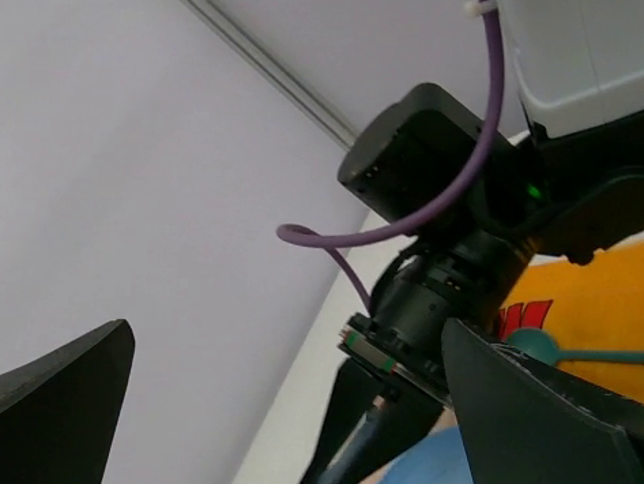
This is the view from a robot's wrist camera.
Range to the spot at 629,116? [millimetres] 237 millimetres.
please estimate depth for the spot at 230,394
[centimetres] That's 76.5 centimetres.
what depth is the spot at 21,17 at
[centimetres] That's 71.9 centimetres.
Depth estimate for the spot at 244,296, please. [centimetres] Approximately 81.3 centimetres.
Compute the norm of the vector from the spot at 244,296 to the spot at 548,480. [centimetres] ~74.1 centimetres
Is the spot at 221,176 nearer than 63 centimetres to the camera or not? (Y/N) N
